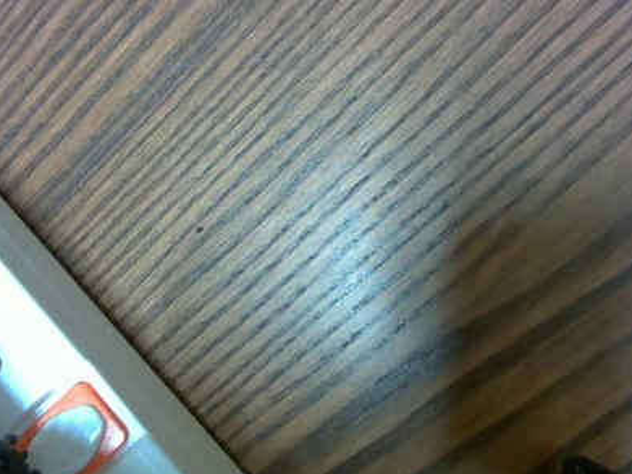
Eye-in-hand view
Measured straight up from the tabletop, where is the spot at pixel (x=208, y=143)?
0 mm
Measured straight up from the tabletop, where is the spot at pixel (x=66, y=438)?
24 mm
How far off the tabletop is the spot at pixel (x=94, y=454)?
23 mm
